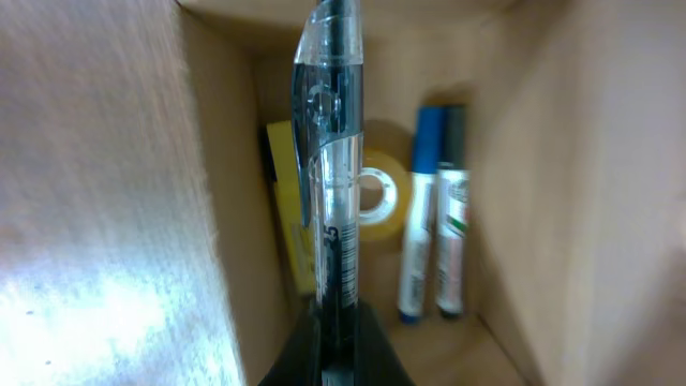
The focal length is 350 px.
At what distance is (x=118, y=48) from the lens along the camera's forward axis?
0.20 metres

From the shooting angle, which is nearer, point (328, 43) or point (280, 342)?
point (328, 43)

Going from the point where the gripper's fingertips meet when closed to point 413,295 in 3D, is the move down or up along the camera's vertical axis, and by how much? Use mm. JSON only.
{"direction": "down", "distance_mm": 33}

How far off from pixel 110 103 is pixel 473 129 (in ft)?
0.73

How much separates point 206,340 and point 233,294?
0.15 meters

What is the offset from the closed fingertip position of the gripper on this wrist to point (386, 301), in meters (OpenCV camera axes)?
(0.033, 0.042, 0.149)

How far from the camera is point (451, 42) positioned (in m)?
0.20

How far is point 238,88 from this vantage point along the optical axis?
0.17 m

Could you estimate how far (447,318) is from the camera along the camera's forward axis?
235 millimetres

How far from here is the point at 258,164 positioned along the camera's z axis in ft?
0.65

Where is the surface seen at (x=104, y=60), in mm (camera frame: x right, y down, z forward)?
(-140, -78, 205)

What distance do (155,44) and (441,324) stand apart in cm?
25.2

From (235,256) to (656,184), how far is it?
0.20 m

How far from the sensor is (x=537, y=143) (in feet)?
0.50

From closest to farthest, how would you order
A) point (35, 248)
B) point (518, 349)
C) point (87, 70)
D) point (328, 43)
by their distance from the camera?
point (328, 43), point (518, 349), point (87, 70), point (35, 248)

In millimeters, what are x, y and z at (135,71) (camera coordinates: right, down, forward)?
(-122, -72, 206)

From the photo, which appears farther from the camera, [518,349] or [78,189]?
[78,189]

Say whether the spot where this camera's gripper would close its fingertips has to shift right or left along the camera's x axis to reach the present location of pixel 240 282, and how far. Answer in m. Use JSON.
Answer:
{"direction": "left", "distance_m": 0.041}

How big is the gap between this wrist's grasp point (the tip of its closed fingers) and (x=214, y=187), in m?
0.07

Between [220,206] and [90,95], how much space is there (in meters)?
0.15

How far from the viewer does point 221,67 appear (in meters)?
0.15

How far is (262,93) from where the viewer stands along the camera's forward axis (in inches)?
8.19

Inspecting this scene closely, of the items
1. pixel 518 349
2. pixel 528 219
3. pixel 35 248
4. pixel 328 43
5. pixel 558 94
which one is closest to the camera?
pixel 328 43

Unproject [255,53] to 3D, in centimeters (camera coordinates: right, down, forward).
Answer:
(-4.8, -7.9, 19.7)

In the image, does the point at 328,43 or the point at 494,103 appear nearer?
the point at 328,43

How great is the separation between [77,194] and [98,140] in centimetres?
3.9

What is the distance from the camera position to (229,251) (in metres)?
0.14
